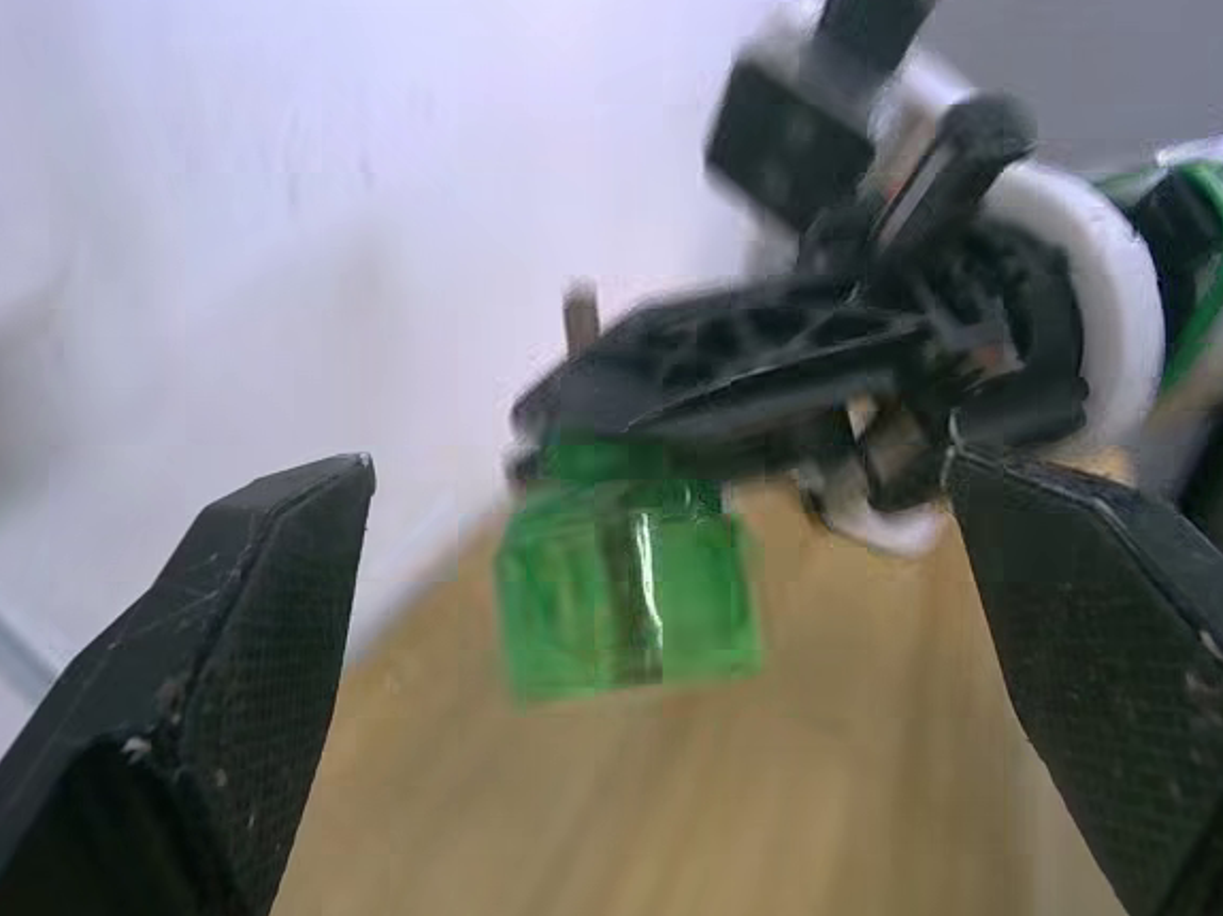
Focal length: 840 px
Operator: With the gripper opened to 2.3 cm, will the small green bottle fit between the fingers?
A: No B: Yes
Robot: A: No
